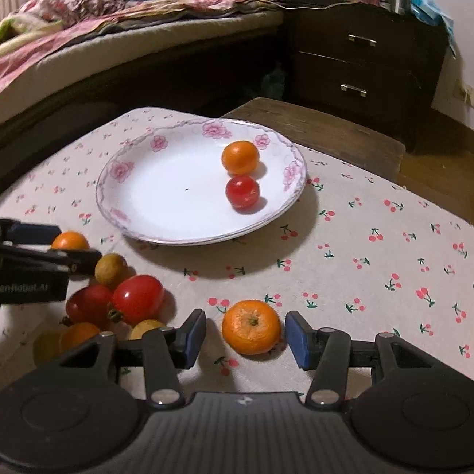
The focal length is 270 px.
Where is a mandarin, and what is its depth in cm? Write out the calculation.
Pixel: (251, 327)
Opposite edges: (221, 327), (281, 327)
Span in pixels = 281 - 221 = 60 px
Actual span ≈ 3.5 cm
Distance from the camera = focal length * actual span / span in pixels = 270 * 3.5 / 60 = 15.8 cm
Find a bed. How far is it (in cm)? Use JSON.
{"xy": [71, 55], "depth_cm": 26.6}
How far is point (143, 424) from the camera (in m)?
0.05
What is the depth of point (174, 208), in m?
0.23
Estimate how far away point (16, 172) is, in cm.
28.3
